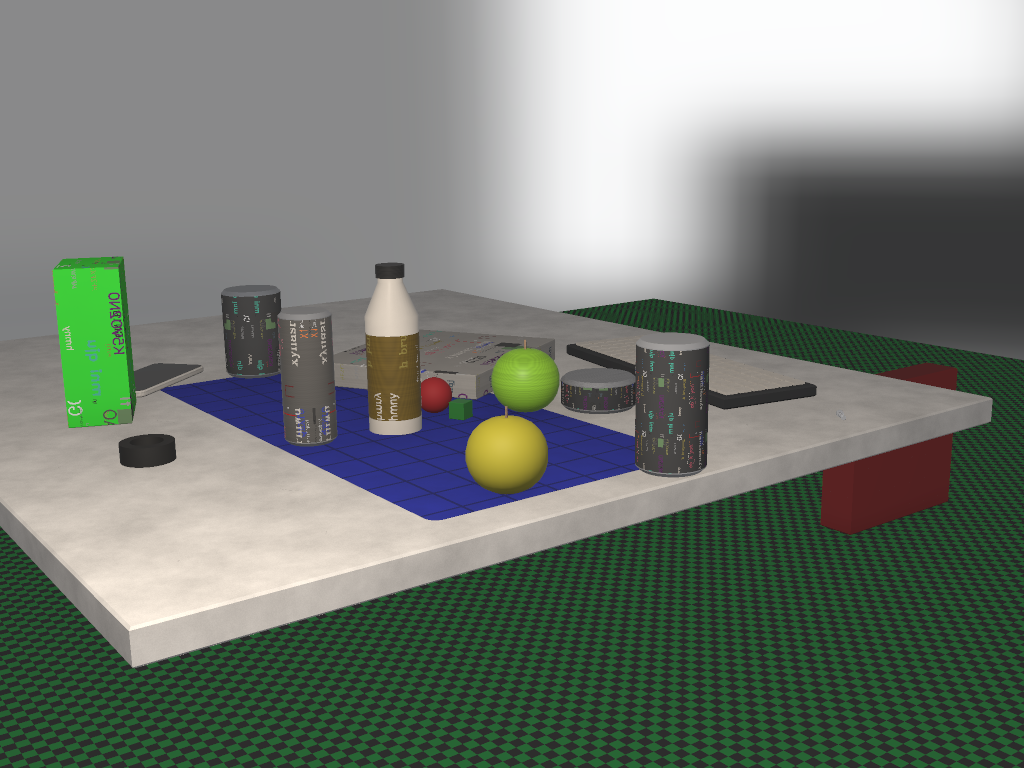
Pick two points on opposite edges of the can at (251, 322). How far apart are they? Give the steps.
True size ≈ 11.6 cm
Edges: (251, 285), (251, 377)
Size in pixels = 377 − 285 = 92 px
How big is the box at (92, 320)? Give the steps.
True size ≈ 18.1 cm
Edges: (87, 258), (102, 425)
Size in pixels = √((102 − 87)² + (425 − 258)²) = 168 px
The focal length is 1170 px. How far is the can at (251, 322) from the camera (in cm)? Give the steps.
Depth = focal length × true size / size in pixels = 1170 × 11.6 / 92 = 147.5 cm
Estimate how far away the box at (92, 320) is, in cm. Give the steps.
Depth = focal length × true size / size in pixels = 1170 × 18.1 / 168 = 126.1 cm
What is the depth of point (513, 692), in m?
2.420
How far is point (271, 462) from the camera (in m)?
1.123
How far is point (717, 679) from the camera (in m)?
2.461
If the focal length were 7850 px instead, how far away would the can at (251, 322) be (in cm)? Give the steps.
Depth = focal length × true size / size in pixels = 7850 × 11.6 / 92 = 989.8 cm
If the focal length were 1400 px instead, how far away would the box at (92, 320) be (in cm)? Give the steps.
Depth = focal length × true size / size in pixels = 1400 × 18.1 / 168 = 150.8 cm
